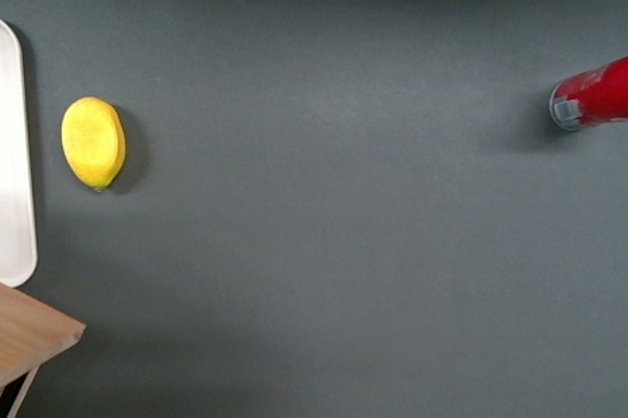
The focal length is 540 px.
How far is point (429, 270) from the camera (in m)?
0.578
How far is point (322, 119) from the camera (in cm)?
54.8
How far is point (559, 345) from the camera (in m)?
0.596
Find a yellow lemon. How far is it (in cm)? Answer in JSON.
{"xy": [94, 145], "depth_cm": 51.1}
